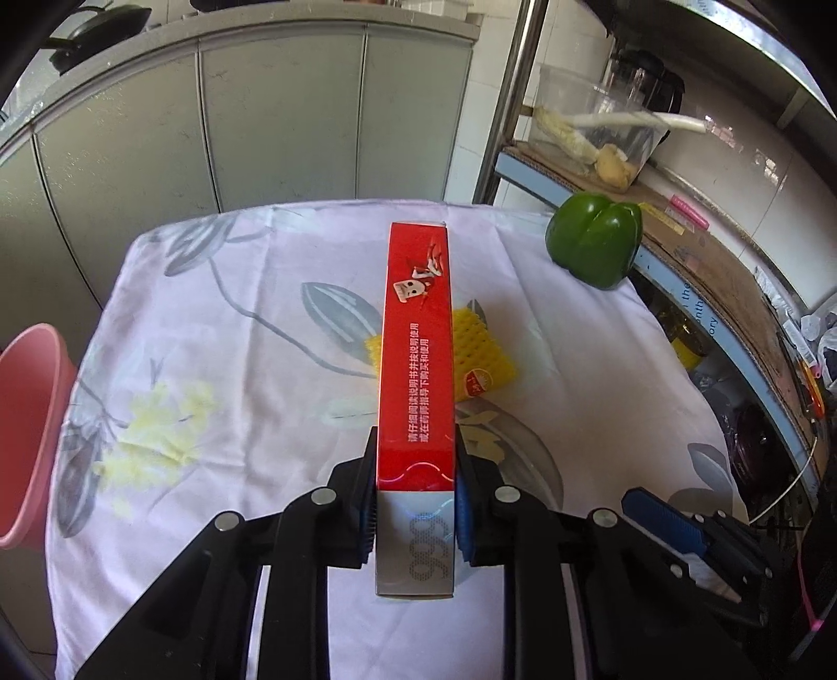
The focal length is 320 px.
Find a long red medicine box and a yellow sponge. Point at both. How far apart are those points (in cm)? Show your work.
Long red medicine box: pixel (417, 463), depth ≈ 9.1 cm
Yellow sponge: pixel (481, 364), depth ≈ 18.6 cm
Difference across the image ≈ 4.6 cm
Depth difference = 18.6 − 9.1 = 9.5 cm
Distance = √(difference across the image² + depth difference²) = √(4.6² + 9.5²) = 10.6 cm
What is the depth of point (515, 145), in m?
0.41
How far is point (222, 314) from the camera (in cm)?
19.7
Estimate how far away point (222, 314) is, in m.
0.20
